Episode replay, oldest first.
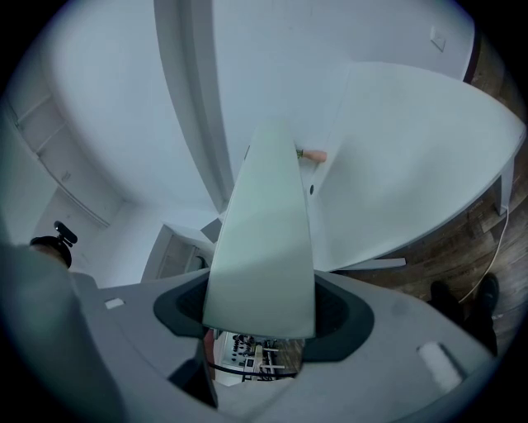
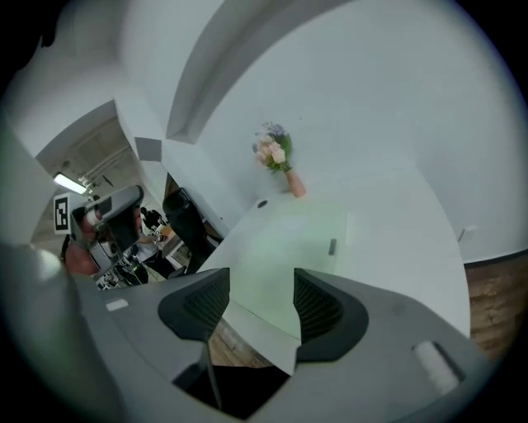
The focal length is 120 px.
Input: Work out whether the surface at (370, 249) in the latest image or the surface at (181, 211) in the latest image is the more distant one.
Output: the surface at (181, 211) in the latest image
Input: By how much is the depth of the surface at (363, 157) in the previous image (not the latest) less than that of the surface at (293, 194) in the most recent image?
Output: 30.3 cm
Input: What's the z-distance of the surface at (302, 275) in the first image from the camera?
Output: 8.4 cm
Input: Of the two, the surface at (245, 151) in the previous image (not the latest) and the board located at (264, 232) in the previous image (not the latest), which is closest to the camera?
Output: the board located at (264, 232) in the previous image (not the latest)
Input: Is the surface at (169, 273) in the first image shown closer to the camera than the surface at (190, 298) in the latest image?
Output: no
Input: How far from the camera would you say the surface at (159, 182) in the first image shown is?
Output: 84.1 cm
